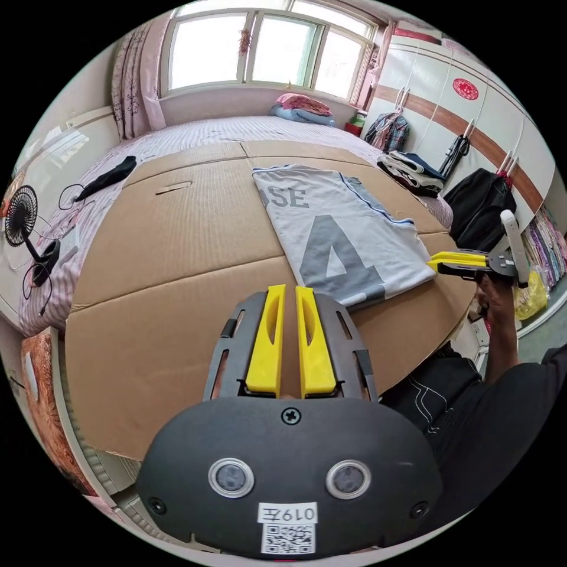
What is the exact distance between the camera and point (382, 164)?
3.500ft

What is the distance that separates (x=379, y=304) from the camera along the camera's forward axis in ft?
1.22

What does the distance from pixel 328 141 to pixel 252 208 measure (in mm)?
1608

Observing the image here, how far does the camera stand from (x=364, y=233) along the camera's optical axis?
470 mm

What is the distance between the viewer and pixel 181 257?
1.163ft

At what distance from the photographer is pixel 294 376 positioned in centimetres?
27.7

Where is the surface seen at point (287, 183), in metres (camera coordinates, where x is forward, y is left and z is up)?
(0.543, -0.004, 0.379)

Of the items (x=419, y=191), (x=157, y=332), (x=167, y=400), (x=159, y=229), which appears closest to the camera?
(x=167, y=400)

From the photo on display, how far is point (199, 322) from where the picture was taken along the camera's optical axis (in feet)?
0.95

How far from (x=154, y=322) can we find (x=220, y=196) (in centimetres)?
44.1

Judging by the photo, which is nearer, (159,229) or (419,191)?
(159,229)

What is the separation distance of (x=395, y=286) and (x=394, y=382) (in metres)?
0.24

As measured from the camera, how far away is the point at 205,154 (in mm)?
709

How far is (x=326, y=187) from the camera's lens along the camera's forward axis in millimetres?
571

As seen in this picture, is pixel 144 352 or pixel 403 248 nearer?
pixel 144 352

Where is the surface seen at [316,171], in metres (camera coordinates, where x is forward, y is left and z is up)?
(0.607, -0.128, 0.496)

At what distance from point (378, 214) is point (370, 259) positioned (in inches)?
9.07

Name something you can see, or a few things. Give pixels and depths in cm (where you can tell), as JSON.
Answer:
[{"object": "small fan", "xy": [20, 215]}, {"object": "black garment", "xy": [107, 176]}, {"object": "black bag", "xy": [478, 206]}, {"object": "cardboard sheet", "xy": [176, 247], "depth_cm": 36.7}]
